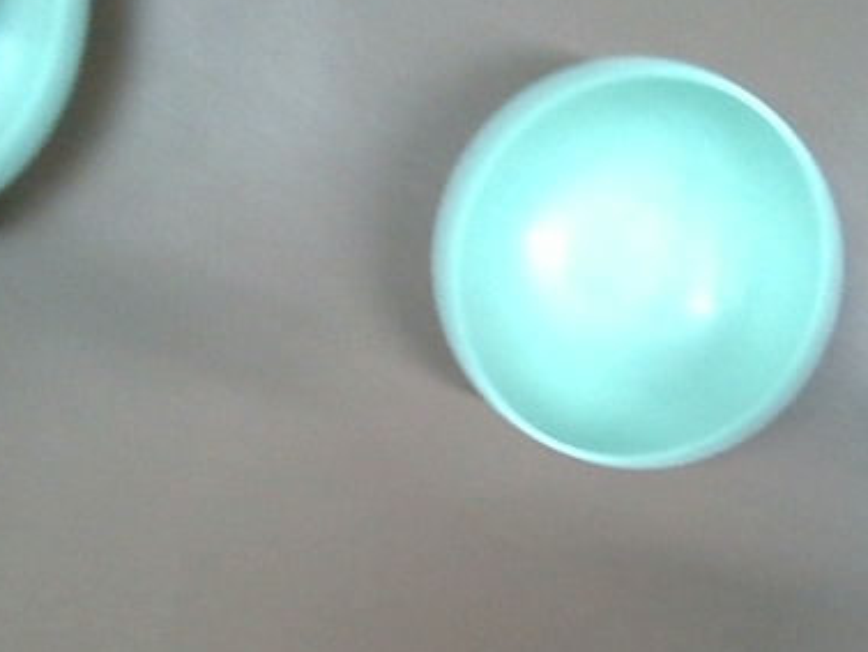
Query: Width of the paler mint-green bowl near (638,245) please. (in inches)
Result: About 5.6 inches, judging by the image.
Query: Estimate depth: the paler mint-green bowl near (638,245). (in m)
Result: The camera is 0.345 meters from the paler mint-green bowl near (638,245).
